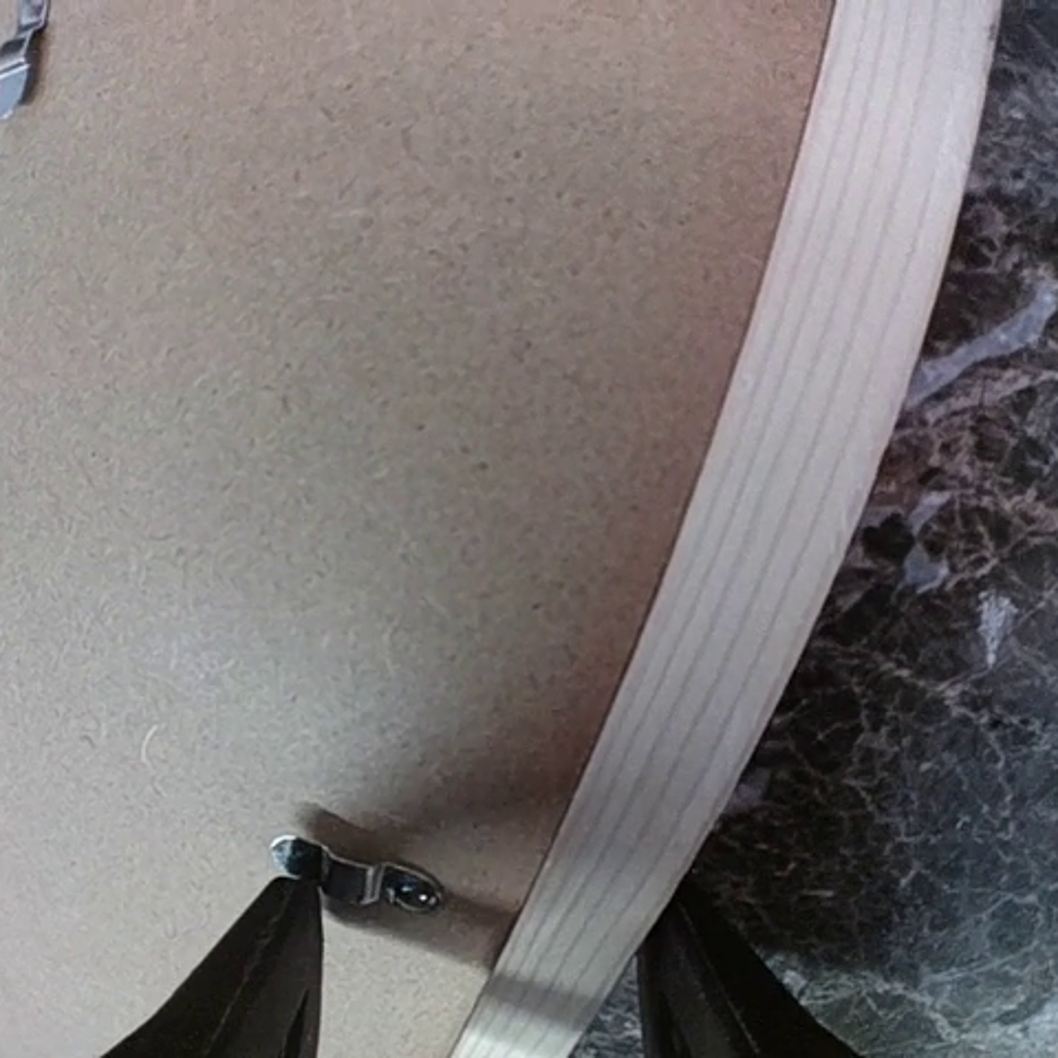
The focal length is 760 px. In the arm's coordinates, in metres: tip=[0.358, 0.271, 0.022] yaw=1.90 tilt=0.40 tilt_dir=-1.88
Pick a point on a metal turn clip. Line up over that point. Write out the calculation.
Metal turn clip: at (16, 65)
Spot straight below the gripper: (481, 913)
Offset right in the picture ≈ -0.073 m
Offset up in the picture ≈ 0.123 m
Picture right, in the arm's axes = (cos(yaw), sin(yaw)) = (cos(1.90), sin(1.90)) = (-0.323, 0.946)
Picture up, in the arm's axes = (-sin(yaw), cos(yaw)) = (-0.946, -0.323)
Move = offset right × picture right + offset up × picture up = -0.073 × (-0.323, 0.946) + 0.123 × (-0.946, -0.323) = (-0.093, -0.109) m
Target = tip + move = (0.358, 0.271) + (-0.093, -0.109) = (0.265, 0.162) m
Length of the move = √((-0.093)² + (-0.109)²) = 0.143 m
Lined up before moving (within 0.02 m)? 0.143 ≥ 0.02, so no
